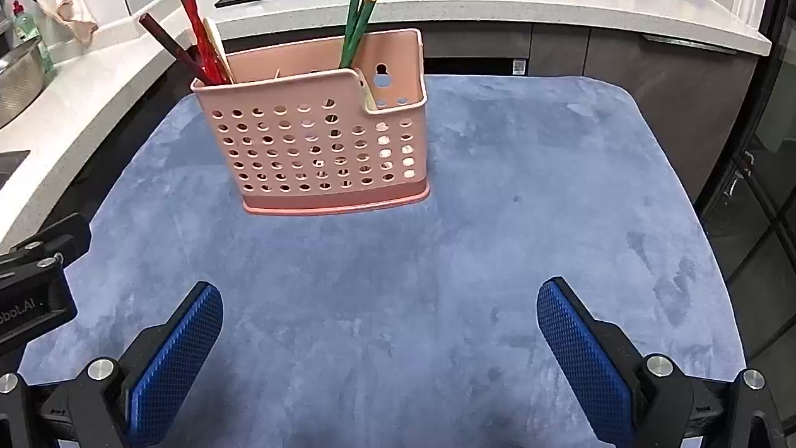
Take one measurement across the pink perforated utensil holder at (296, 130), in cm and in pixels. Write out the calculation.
Real span ≈ 16.0 cm
Opposite edges: (303, 41), (323, 213)
Span in pixels = √((323 − 303)² + (213 − 41)²) = 173 px
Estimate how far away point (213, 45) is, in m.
0.311
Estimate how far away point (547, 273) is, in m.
0.295
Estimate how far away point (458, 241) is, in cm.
33.0
